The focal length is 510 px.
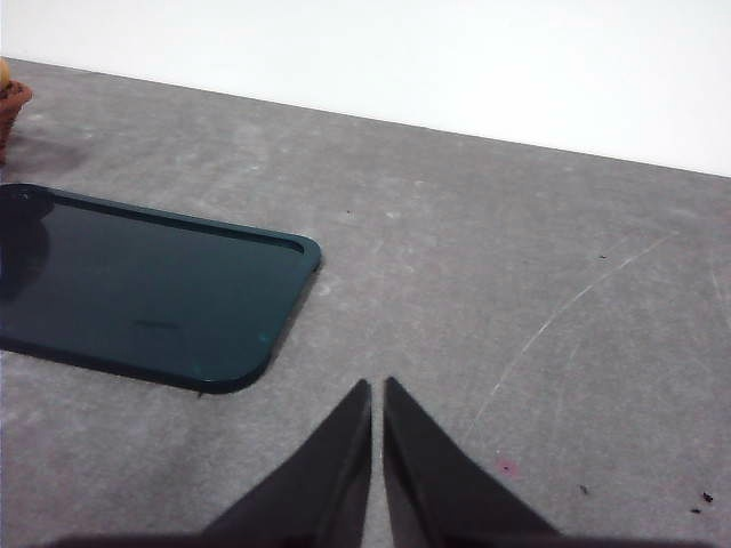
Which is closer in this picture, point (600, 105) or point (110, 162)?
point (110, 162)

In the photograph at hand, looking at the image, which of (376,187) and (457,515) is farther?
(376,187)

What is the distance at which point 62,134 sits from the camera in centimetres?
53.1

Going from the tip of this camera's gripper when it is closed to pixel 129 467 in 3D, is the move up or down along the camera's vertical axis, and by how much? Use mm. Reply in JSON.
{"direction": "down", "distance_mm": 57}

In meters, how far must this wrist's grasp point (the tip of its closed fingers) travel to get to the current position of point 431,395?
0.170

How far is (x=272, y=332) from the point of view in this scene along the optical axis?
1.002ft

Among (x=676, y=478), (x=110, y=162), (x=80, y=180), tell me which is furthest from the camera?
(x=110, y=162)

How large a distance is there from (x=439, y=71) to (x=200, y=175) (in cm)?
34.1

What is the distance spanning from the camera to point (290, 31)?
66.0 centimetres

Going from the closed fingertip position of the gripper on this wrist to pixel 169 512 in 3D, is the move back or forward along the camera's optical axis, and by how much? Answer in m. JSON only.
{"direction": "forward", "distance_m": 0.090}

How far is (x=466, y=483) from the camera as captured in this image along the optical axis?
3.03 inches

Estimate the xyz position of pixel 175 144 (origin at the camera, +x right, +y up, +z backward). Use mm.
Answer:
(-210, 135, -544)

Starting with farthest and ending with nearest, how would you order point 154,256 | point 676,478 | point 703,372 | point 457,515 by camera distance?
point 154,256
point 703,372
point 676,478
point 457,515

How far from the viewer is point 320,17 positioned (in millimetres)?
646

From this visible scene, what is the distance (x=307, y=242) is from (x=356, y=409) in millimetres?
300

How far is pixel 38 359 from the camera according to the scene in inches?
10.82

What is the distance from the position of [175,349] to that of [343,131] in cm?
42.7

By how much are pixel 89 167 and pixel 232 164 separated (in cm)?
12.7

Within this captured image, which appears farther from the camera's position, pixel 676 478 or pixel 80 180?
pixel 80 180

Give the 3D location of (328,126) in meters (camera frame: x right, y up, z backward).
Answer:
(-0.059, 0.187, -0.657)

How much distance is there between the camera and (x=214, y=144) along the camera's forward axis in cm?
55.7

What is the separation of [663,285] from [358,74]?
0.451 meters

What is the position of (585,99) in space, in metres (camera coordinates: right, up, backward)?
(0.264, 0.216, -0.648)

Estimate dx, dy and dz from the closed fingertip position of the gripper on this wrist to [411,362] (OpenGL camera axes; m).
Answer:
(0.021, -0.024, -0.183)

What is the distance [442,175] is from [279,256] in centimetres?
25.3

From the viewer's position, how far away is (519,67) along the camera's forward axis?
2.101 feet

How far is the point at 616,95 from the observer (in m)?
0.639
